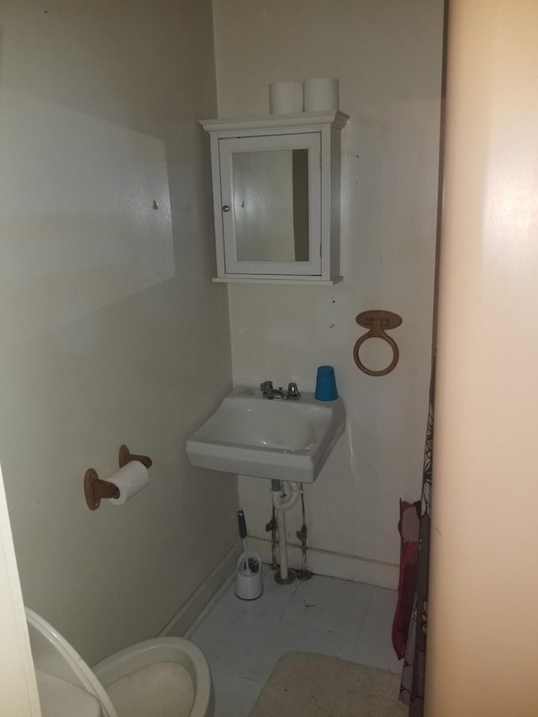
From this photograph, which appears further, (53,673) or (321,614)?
(321,614)

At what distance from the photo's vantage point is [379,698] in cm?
176

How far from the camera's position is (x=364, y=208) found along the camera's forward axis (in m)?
1.94

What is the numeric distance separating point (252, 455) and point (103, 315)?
0.69 meters

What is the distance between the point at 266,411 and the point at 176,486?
46cm

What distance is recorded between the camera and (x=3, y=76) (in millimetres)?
1107

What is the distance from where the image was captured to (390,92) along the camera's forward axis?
1812 mm

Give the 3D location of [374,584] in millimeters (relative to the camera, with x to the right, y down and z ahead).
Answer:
(452, 968, 2297)

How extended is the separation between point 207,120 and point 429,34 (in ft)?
2.54

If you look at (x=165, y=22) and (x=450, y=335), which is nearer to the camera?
(x=450, y=335)

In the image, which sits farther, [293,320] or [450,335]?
[293,320]

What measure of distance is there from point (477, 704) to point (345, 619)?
159 centimetres

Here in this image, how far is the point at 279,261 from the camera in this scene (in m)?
1.94

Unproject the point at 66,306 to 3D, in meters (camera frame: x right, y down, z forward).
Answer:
(-0.50, -0.13, 1.32)

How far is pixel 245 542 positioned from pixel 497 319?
1924 millimetres

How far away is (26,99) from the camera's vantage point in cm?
117

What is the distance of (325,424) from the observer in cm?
202

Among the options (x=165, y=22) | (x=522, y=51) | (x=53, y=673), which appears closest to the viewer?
(x=522, y=51)

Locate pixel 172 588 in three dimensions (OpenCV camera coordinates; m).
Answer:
(-0.35, 0.83, 1.93)

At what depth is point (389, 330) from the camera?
6.61 ft

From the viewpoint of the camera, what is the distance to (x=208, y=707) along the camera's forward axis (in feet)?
4.21

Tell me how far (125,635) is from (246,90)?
192 centimetres

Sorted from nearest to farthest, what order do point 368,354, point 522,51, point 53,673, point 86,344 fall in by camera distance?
1. point 522,51
2. point 53,673
3. point 86,344
4. point 368,354
